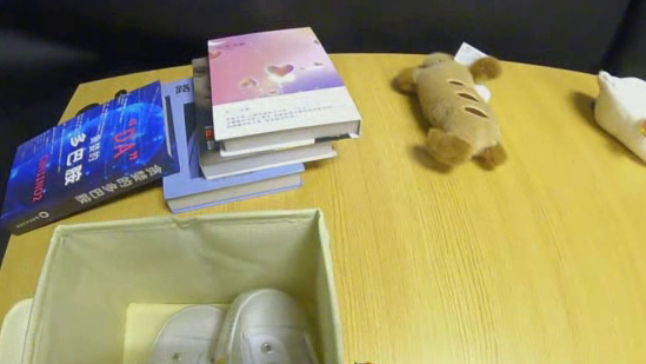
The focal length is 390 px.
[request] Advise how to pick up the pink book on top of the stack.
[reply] Grip it firmly by its edges, keeping it closed and level
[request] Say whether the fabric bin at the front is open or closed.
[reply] Open at the top
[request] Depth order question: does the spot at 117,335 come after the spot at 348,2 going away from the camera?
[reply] no
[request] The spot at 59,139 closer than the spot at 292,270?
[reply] no
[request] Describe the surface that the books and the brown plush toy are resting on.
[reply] A light wood-grain tabletop
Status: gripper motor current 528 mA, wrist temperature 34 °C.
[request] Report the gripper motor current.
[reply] 528 mA
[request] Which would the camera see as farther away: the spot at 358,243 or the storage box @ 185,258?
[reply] spot at 358,243
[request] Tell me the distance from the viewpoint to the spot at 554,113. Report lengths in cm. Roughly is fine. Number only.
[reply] 60
